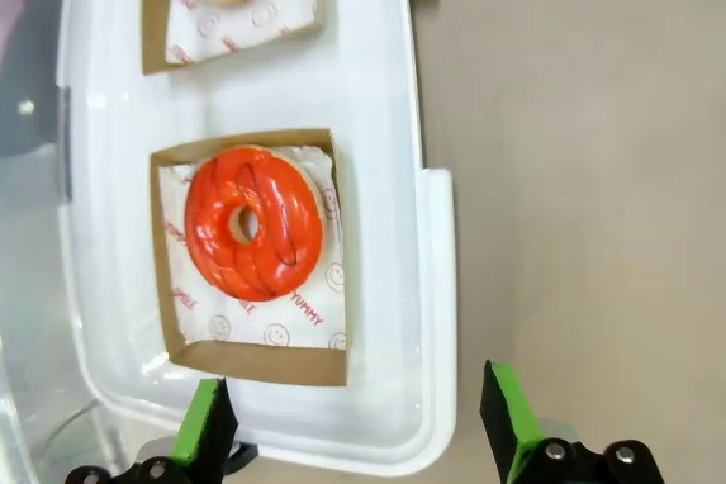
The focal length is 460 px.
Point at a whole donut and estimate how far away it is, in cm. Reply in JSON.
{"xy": [260, 269], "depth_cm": 25.5}
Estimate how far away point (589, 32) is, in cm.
20.6
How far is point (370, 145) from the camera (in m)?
0.26
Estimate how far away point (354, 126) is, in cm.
26.0
